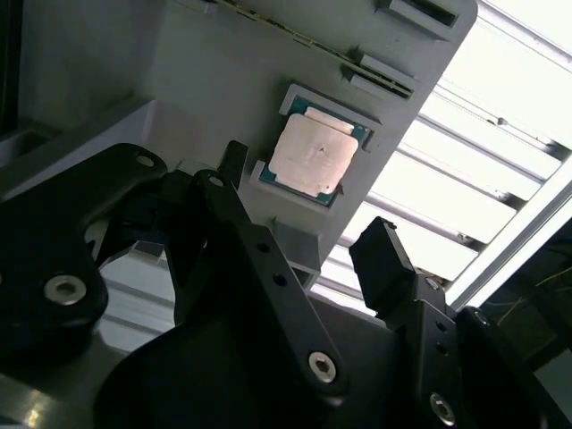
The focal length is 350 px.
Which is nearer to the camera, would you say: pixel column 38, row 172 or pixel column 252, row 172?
pixel column 38, row 172
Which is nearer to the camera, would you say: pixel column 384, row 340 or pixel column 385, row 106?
pixel column 384, row 340
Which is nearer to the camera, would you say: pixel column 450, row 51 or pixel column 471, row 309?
pixel column 471, row 309
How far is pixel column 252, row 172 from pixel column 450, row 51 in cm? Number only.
13.1
